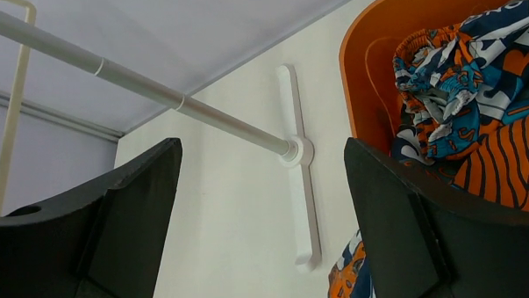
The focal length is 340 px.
The shorts at (473, 105) is located 27cm from the end effector's fingertips.
